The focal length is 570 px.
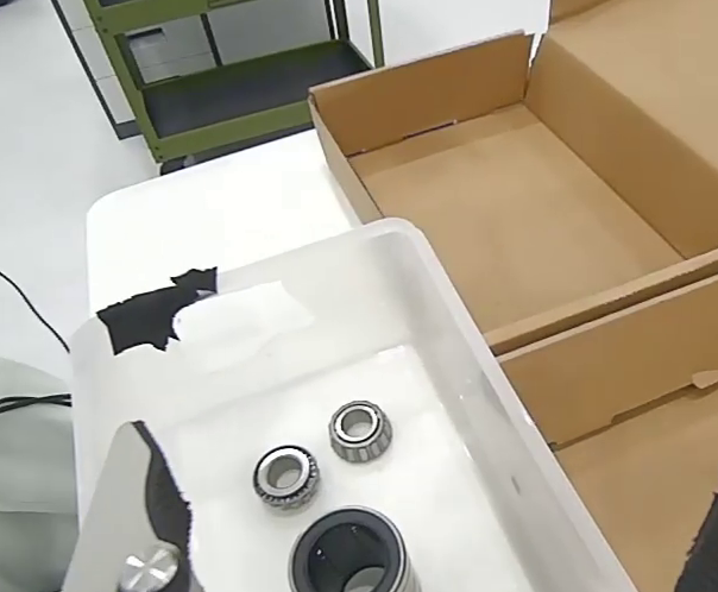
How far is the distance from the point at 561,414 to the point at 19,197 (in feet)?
5.845

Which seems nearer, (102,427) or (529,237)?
(102,427)

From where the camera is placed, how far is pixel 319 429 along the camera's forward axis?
361 mm

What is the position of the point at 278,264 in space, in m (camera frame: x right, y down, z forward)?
(-0.044, -0.016, 0.332)

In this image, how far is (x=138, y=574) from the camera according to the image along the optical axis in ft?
0.275

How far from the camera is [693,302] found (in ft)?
0.966

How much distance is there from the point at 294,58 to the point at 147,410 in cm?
154.3

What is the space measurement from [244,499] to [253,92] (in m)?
1.472

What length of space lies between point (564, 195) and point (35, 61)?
241.3 centimetres

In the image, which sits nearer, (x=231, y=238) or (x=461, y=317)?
(x=461, y=317)

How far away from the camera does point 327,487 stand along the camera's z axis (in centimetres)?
33.2

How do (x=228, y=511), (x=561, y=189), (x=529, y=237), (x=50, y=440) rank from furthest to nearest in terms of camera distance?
(x=50, y=440) → (x=561, y=189) → (x=529, y=237) → (x=228, y=511)

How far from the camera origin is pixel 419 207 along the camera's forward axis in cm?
48.8

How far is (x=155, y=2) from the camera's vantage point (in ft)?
4.468

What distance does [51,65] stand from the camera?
7.501 feet

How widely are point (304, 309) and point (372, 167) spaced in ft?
0.734

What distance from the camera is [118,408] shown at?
341 millimetres

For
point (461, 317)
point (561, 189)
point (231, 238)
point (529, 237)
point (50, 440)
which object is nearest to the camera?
point (461, 317)

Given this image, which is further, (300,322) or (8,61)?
(8,61)

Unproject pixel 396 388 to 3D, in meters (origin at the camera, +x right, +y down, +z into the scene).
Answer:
(0.022, 0.060, 0.371)

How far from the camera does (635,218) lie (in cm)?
42.9

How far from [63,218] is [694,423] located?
1646 millimetres

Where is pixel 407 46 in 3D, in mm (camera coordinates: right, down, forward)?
(153, -785, 1947)
